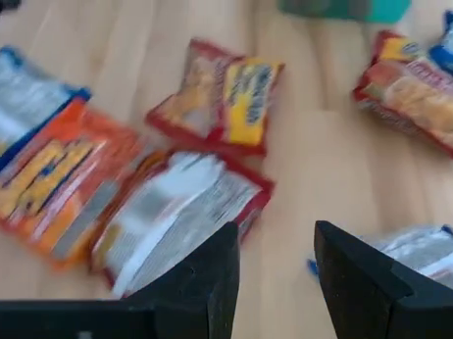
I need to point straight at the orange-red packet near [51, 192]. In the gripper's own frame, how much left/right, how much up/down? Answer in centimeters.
To center the orange-red packet near [51, 192] on the tool axis, the gripper moves 17 cm to the left and 5 cm down.

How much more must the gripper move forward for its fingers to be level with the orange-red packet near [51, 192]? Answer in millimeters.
142 mm ahead.

